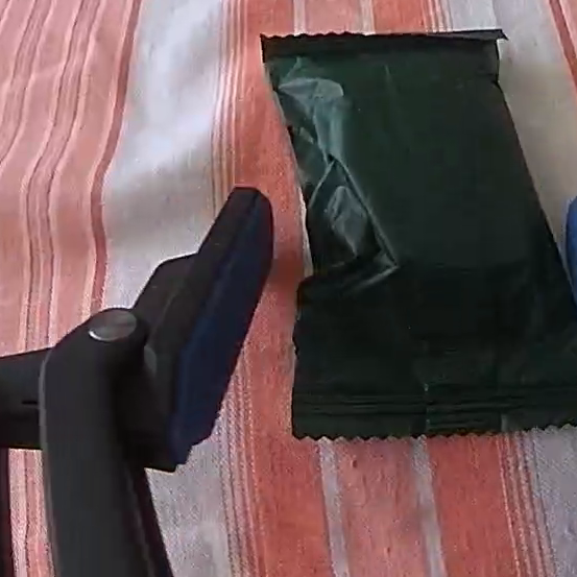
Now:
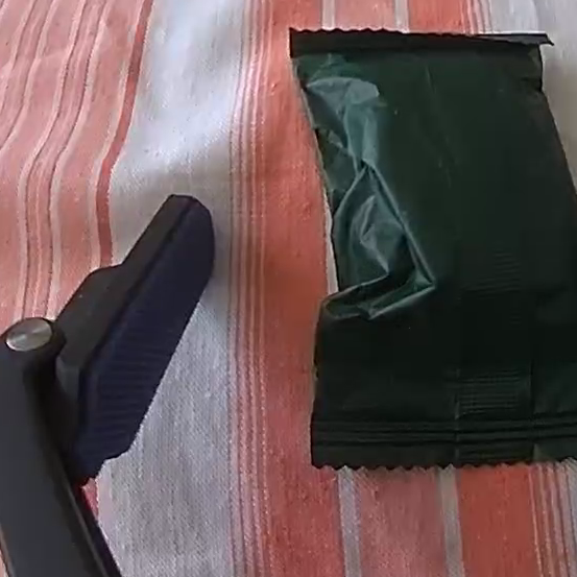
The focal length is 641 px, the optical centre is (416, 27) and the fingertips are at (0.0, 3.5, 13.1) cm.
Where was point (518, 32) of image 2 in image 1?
[475, 29]
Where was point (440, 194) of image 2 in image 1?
[402, 182]
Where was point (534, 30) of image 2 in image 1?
[491, 27]
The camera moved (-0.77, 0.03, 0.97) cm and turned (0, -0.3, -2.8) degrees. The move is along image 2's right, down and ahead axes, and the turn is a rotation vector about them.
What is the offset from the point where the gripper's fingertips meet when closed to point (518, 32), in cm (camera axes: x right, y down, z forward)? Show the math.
Match in image 1: (475, 29)
Lens distortion: small
With the camera's turn undone = (475, 29) rotated by (0, 0.3, 2.8) degrees = (478, 32)
Parallax in x = 478 − 518 = -40 px
Pixels from centre = 478 − 416 = 62 px
Depth = (focal length × move right − pixels from centre × move ahead) ÷ parallax = (641 × (-0.77) − 62 × 0.97) ÷ (-40) = (-493.57 − 60.14) ÷ (-40) = -553.71 ÷ (-40) = 13.8 cm
Right of the camera = (x − centre x) × depth ÷ focal length = (518 − 416) × 13.8 ÷ 641 = 2.2 cm
Down from the camera = (y − centre y) × depth ÷ focal length = (32 − 27) × 13.8 ÷ 641 = 0.1 cm
From the fingertips = (right, down, depth) − fingertips = (2.2, 0.1, 13.8) − (0.0, 3.5, 13.1) = (2.2, -3.4, 0.7) cm
Between the fingers? no
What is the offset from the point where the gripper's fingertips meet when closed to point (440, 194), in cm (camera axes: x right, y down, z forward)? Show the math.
Match in image 1: (402, 182)
Lens distortion: small
With the camera's turn undone = (402, 182) rotated by (0, 0.3, 2.8) degrees = (398, 181)
Parallax in x = 398 − 440 = -42 px
Pixels from centre = 398 − 416 = -18 px
Depth = (focal length × move right − pixels from centre × move ahead) ÷ parallax = (641 × (-0.77) − (-18) × 0.97) ÷ (-42) = (-493.57 − (-17.46)) ÷ (-42) = -476.11 ÷ (-42) = 11.3 cm
Right of the camera = (x − centre x) × depth ÷ focal length = (440 − 416) × 11.3 ÷ 641 = 0.4 cm
Down from the camera = (y − centre y) × depth ÷ focal length = (194 − 27) × 11.3 ÷ 641 = 2.9 cm
From the fingertips = (right, down, depth) − fingertips = (0.4, 2.9, 11.3) − (0.0, 3.5, 13.1) = (0.4, -0.6, -1.8) cm
Between the fingers? yes
